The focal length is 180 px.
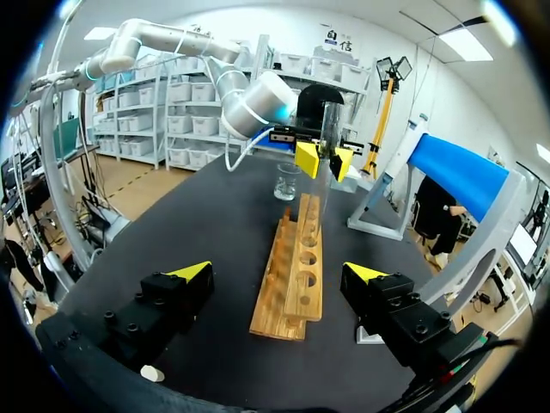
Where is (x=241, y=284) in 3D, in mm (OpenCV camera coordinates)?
(-55, 123, 246)

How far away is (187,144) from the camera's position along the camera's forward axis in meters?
2.264

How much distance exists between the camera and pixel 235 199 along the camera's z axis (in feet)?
1.472

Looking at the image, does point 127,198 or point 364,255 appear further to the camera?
point 127,198

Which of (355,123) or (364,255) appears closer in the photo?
(364,255)

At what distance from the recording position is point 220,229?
34.4 centimetres

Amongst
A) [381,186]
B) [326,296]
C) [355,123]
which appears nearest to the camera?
[326,296]

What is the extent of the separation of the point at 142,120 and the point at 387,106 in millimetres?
3314

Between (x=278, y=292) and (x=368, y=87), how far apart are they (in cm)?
204.9

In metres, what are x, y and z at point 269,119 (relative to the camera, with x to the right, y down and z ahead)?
(-0.021, -0.184, 0.379)

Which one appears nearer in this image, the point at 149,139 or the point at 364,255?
the point at 364,255

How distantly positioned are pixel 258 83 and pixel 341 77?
1646mm

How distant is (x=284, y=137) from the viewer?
24.0 centimetres

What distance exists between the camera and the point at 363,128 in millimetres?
2072

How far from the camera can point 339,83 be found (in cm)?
146.6

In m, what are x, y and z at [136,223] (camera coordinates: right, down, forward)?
(-0.304, 0.047, 0.298)

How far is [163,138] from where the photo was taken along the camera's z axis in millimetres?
2251

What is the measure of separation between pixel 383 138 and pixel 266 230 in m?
2.389

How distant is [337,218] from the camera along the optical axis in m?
0.445

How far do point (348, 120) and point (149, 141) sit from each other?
3.008m

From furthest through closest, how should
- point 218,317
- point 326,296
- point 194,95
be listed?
point 194,95 → point 326,296 → point 218,317

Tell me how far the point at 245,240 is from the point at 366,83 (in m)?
1.980

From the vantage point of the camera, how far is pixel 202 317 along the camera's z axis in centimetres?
18.4
